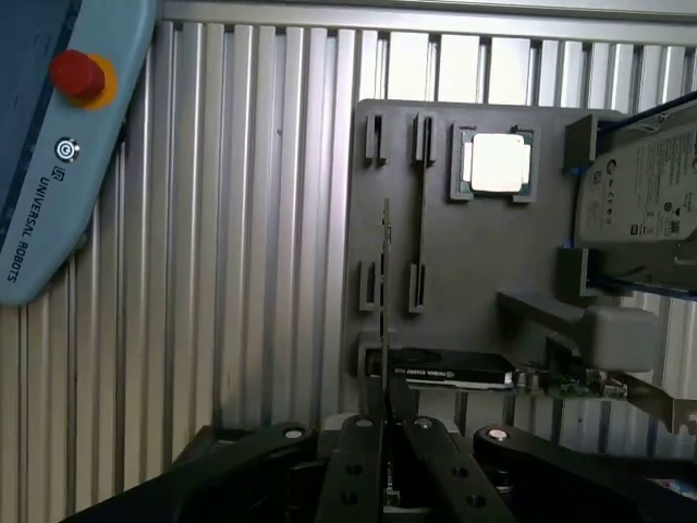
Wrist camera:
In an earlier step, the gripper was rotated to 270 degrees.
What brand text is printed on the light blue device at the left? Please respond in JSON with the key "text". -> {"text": "UNIVERSAL ROBOTS"}
which of the red button at x=77, y=74 and the surface at x=207, y=291 does the camera see from farther away -> The surface at x=207, y=291.
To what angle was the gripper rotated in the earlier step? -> The gripper was rotated to 270 degrees.
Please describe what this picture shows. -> A robot gripper is positioned above a ridged metal table holding a grey fixture with computer components, with a Universal Robots teach pendant at the upper left.
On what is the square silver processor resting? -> On the grey fixture plate
